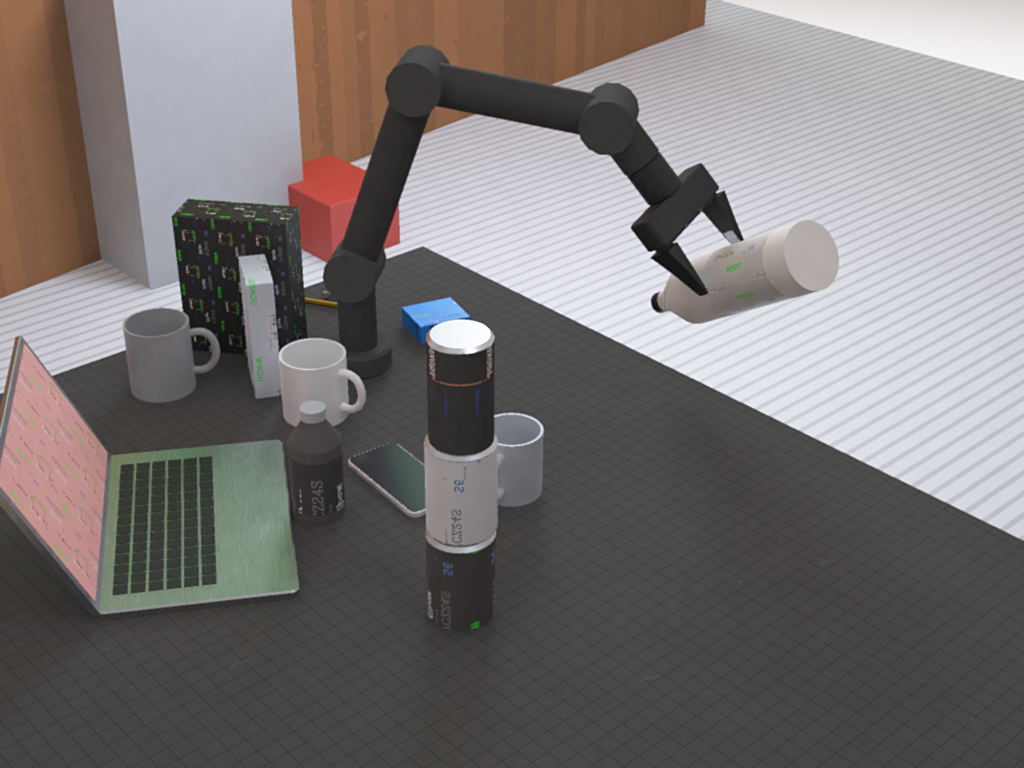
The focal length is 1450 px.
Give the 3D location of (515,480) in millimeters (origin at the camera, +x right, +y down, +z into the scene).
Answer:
(4, 115, 1725)

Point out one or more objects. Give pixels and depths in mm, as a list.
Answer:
- box (218, 270): 2007 mm

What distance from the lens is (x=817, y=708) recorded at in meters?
1.440

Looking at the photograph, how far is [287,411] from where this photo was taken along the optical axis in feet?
6.228

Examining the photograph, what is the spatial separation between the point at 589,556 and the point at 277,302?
2.069ft

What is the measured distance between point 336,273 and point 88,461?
418mm

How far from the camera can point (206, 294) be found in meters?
2.029

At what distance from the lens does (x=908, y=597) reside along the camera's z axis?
159.6cm

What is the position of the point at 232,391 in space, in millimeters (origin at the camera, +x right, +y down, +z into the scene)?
(-381, 10, 1977)

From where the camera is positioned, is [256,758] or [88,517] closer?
[256,758]

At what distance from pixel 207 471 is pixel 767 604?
2.279ft

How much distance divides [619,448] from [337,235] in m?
2.765

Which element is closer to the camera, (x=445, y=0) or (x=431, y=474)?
(x=431, y=474)

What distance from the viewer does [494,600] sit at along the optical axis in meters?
1.547

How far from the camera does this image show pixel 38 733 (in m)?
1.401

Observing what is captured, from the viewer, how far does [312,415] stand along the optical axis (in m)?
1.647

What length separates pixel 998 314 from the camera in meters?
4.277
